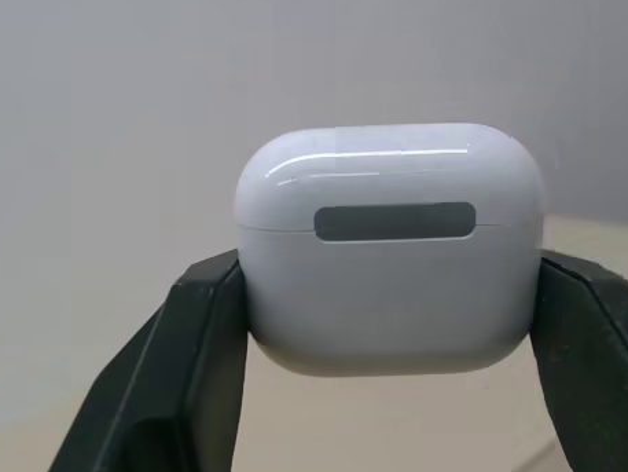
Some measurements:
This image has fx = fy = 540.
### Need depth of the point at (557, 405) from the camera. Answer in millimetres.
80 mm.

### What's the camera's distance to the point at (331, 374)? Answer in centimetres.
9.1 cm.

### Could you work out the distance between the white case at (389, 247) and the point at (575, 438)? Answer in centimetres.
3.8 cm.

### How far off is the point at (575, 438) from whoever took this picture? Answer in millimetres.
74 mm.

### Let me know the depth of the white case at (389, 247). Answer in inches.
3.3 in.

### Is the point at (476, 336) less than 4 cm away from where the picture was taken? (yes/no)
No.

